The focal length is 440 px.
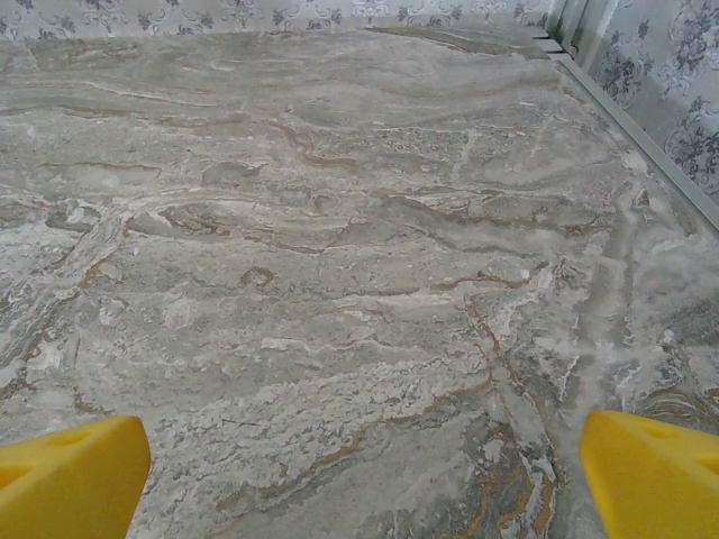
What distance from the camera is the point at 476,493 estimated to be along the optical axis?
0.476 ft

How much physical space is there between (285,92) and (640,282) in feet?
0.80

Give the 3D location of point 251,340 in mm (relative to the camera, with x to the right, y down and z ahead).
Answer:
(-45, 29, 179)

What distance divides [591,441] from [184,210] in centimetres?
20.5

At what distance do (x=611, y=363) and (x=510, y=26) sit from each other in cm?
33.5

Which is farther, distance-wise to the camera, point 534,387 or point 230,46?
point 230,46

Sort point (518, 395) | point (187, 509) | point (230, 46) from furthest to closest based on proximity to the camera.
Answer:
point (230, 46) → point (518, 395) → point (187, 509)

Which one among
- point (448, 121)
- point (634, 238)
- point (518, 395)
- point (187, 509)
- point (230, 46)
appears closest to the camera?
point (187, 509)

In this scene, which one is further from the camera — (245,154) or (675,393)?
(245,154)

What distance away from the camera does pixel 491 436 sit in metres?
0.16

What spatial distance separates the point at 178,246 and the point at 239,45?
0.21 m

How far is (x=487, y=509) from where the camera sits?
142mm

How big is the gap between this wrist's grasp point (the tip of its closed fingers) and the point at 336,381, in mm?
77

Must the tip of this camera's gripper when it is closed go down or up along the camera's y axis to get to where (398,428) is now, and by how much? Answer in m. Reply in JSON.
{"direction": "down", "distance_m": 0.022}

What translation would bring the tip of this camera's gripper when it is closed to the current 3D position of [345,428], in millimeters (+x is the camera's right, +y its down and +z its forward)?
(-7, 22, 64)

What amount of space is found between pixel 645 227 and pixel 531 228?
0.204 ft

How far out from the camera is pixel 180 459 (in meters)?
0.15

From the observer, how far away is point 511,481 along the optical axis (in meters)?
0.15

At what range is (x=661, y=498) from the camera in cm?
7.1

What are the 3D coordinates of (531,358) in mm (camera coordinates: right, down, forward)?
(70, 36, 178)

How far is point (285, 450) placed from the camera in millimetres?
152

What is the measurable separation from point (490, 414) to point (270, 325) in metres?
0.09

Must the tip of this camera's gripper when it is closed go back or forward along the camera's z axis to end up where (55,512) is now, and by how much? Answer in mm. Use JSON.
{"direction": "back", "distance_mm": 25}

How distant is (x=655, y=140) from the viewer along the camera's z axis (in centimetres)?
36.7

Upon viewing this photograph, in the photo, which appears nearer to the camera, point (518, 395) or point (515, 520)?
point (515, 520)

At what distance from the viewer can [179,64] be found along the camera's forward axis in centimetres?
32.4

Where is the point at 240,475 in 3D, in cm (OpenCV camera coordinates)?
(-4.0, 6.9, 14.6)
